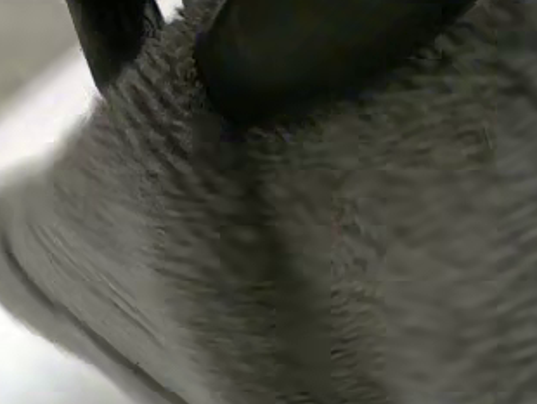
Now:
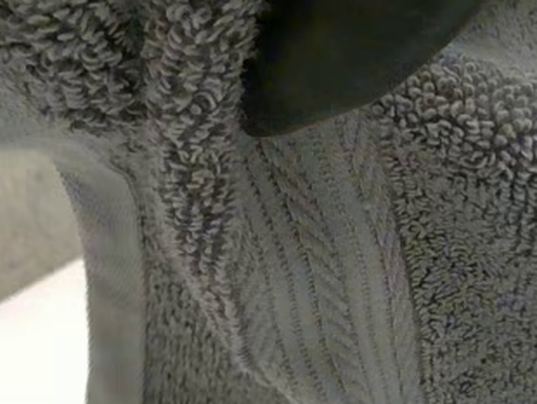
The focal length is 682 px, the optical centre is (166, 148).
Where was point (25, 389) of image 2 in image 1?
out of view
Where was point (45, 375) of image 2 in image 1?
out of view
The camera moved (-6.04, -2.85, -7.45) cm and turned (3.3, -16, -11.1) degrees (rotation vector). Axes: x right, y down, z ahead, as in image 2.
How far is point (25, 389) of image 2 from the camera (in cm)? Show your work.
In image 1: out of view, so can't triangulate
Depth by eye ≈ 53.9 cm
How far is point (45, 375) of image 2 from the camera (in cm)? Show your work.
In image 1: out of view, so can't triangulate
Depth by eye ≈ 54.6 cm
